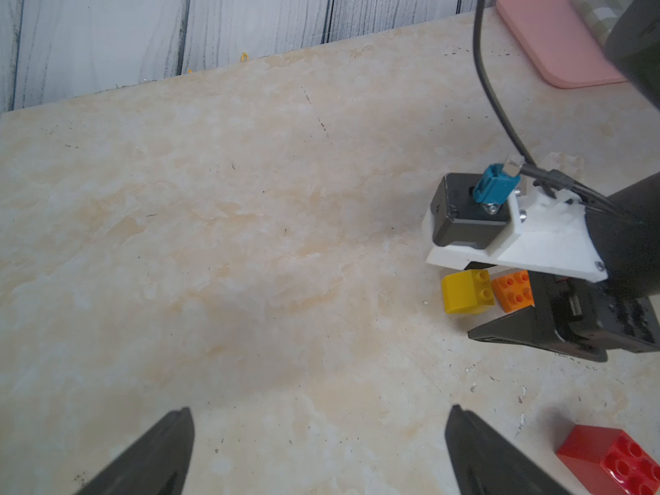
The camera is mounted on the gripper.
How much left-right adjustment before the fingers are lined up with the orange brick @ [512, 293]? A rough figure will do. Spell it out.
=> seven inches right
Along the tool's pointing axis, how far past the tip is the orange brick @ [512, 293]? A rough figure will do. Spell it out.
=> six inches
